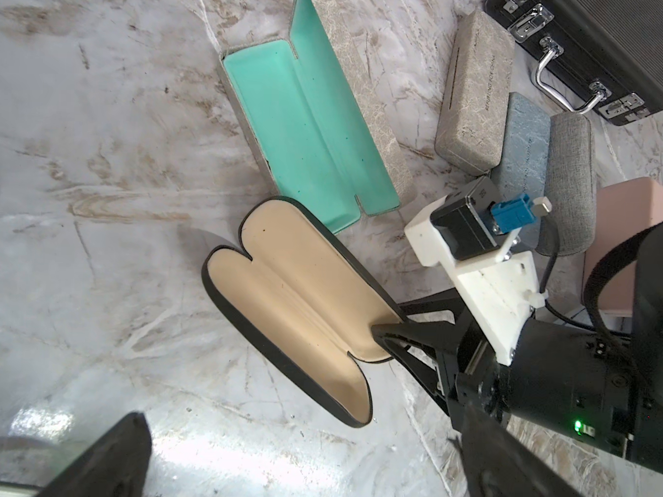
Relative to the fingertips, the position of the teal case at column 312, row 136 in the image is higher.
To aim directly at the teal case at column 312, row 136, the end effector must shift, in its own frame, up.
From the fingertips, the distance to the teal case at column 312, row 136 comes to 23.8 centimetres.
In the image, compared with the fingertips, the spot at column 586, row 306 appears higher.
